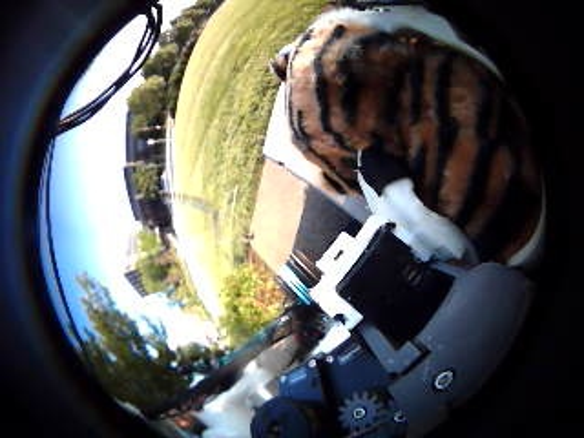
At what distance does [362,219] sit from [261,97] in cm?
166.8

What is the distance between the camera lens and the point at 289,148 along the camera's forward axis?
1.778 ft

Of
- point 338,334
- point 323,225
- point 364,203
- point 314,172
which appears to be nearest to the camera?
point 338,334

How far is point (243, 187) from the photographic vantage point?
1.876 m

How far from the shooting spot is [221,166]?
227.9 cm

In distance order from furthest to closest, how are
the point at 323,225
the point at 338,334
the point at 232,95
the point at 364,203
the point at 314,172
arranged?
the point at 232,95 → the point at 323,225 → the point at 314,172 → the point at 364,203 → the point at 338,334

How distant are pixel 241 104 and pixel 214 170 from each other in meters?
1.515

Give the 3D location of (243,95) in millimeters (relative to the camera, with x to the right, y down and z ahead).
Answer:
(-629, -1619, 1433)

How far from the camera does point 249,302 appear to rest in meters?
1.731

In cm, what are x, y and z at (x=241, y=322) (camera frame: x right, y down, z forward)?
(-68.7, 151.4, 159.2)

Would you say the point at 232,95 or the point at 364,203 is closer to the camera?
the point at 364,203

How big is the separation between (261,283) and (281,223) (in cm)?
113.1

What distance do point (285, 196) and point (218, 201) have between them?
6.581 ft

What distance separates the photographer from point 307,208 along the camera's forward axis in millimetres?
1239

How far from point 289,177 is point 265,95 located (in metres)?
0.997

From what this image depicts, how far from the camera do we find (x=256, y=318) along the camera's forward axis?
1.605 meters

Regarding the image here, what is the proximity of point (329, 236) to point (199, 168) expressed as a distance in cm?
384.4

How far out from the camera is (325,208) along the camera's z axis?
1111 mm

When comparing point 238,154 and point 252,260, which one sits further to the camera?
point 252,260

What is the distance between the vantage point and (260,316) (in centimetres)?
163.1

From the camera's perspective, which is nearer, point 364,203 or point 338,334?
point 338,334

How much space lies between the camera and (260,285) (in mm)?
1968

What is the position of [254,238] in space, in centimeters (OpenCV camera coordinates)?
(-54.1, 34.4, 205.1)
